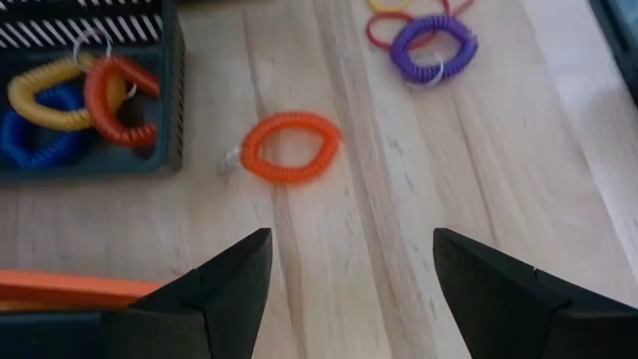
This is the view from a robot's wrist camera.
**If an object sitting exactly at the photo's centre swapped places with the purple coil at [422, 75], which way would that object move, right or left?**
right

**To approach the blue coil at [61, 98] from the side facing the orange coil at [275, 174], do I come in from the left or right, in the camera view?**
right

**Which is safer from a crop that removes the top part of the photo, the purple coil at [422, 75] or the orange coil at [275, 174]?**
the orange coil

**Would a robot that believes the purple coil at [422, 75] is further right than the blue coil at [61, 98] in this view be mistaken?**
no

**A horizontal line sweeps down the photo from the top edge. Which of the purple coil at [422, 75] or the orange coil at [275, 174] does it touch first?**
the purple coil

